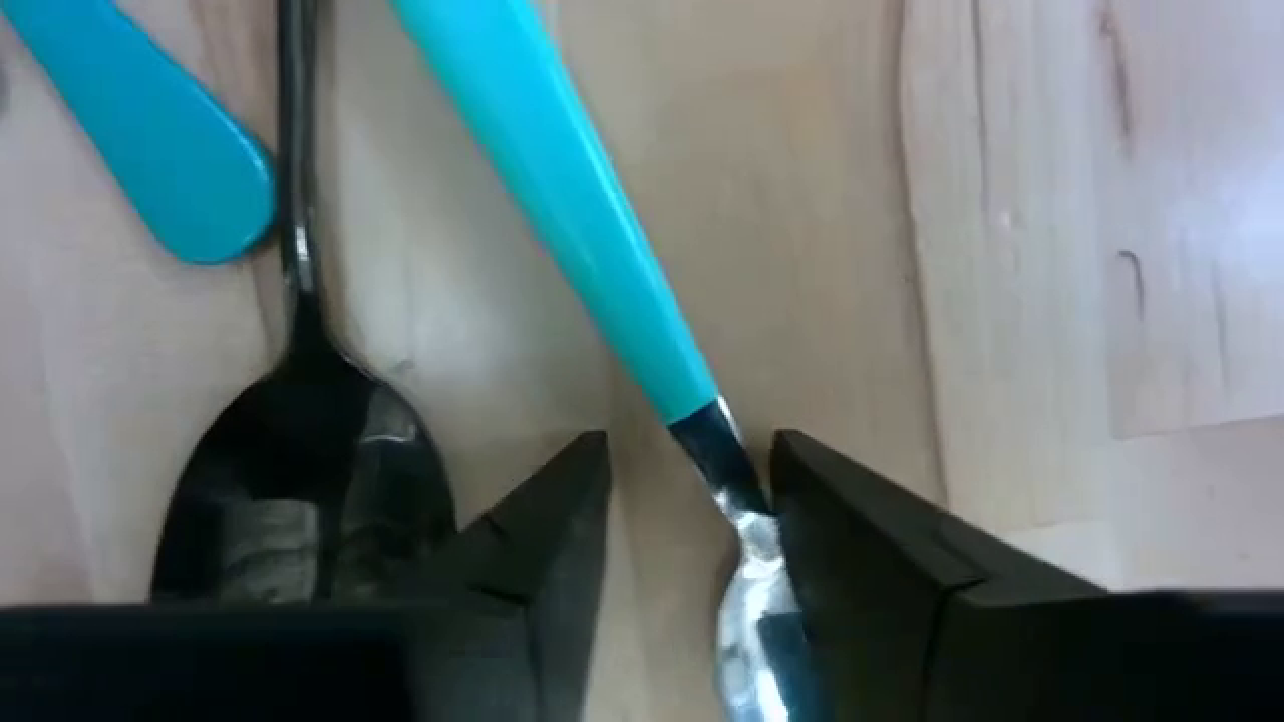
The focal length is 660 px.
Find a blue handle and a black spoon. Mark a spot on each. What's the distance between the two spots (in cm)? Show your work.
Blue handle: at (189, 167), depth ≈ 9.8 cm
Black spoon: at (309, 504), depth ≈ 10.0 cm
Gap in the image plane ≈ 5.4 cm
Depth gap = 10.0 − 9.8 = 0.2 cm
Total distance = √(gap in the image plane² + depth gap²) = √(5.4² + 0.2²) = 5.4 cm
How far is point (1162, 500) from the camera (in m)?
0.12
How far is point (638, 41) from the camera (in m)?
0.10
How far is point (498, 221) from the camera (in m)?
0.10
